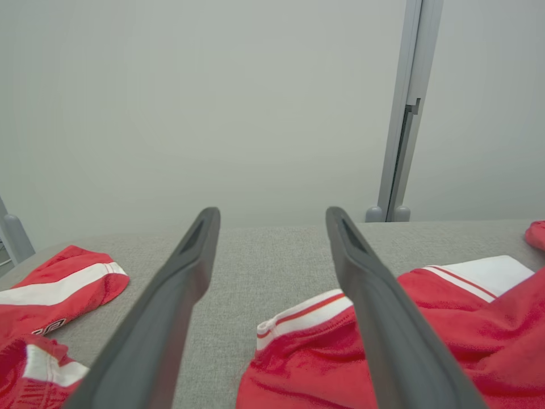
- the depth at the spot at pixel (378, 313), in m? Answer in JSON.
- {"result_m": 0.065}
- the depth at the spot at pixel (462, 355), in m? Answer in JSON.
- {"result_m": 0.170}
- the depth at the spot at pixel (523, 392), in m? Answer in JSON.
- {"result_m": 0.158}
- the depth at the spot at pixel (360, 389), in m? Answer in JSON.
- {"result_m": 0.174}
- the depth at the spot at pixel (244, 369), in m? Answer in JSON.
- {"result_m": 0.213}
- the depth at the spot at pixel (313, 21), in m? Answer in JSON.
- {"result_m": 0.510}
